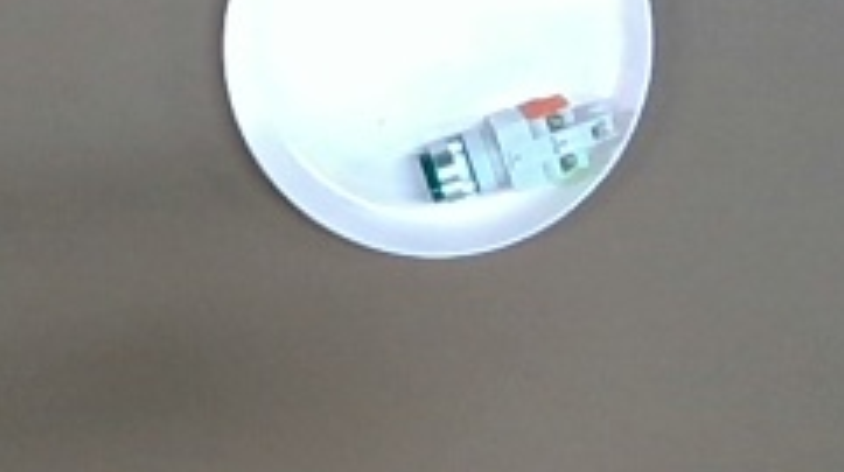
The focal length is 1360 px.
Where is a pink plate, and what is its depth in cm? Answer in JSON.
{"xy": [383, 1], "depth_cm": 59.5}
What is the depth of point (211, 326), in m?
0.628
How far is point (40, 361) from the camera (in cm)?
63.5
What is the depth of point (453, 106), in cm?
60.1
